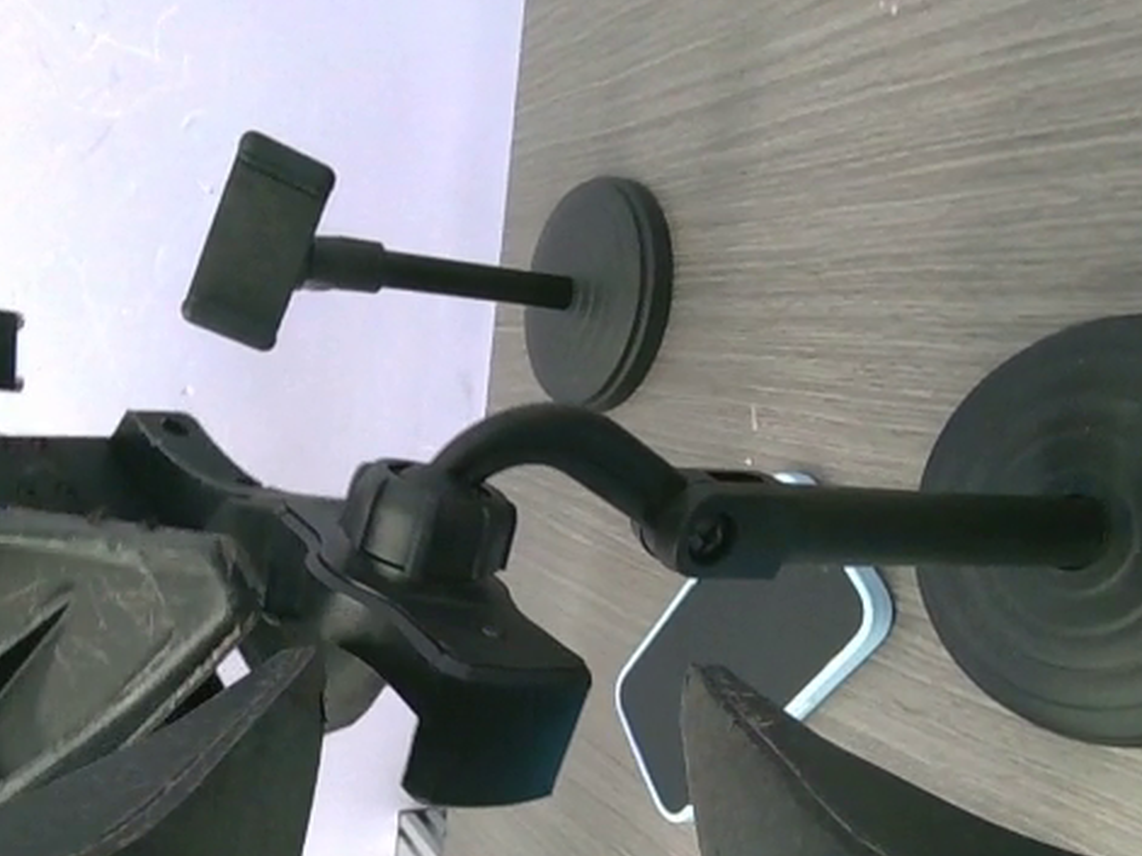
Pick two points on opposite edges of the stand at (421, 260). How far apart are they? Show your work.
True size ≈ 19.2 cm
Opposite edges: (214, 223), (668, 305)
Size in pixels = sqrt((668 - 214)^2 + (305 - 223)^2) = 461 px
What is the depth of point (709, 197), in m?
0.40
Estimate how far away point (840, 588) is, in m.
0.33
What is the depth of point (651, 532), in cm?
18.1
